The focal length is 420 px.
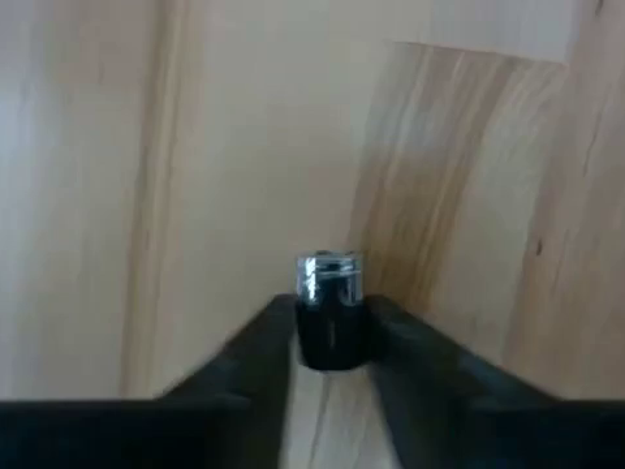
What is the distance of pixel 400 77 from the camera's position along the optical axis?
0.086 meters

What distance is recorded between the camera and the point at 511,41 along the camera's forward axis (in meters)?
0.084

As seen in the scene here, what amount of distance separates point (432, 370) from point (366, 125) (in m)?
0.049

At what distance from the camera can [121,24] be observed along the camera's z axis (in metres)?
0.088

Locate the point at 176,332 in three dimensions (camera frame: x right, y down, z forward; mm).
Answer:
(-33, 23, 99)

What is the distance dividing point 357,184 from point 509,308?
4.2cm

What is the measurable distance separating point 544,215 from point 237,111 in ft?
0.222

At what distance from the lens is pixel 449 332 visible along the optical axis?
0.309ft

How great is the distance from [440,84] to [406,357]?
54mm

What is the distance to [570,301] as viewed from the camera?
0.300 ft

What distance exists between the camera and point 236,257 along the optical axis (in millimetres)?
95

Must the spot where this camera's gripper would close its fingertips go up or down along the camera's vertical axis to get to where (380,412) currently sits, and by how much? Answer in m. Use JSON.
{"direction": "down", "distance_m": 0.021}

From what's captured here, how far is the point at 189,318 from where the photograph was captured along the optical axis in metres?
0.098

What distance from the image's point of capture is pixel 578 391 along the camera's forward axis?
9.4 cm

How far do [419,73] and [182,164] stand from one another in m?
0.053

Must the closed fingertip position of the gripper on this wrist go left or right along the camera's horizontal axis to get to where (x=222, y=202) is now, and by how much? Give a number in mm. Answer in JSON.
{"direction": "left", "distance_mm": 25}

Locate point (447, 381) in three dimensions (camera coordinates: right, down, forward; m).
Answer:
(0.020, 0.022, 0.065)

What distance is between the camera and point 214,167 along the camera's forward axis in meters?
0.092

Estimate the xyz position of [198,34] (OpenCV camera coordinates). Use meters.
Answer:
(-0.024, -0.042, 0.087)

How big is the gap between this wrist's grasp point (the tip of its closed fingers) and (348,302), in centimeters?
2.4

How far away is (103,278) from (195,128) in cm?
4.2

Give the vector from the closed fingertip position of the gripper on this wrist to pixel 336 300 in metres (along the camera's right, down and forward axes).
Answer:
(0.000, -0.007, -0.024)
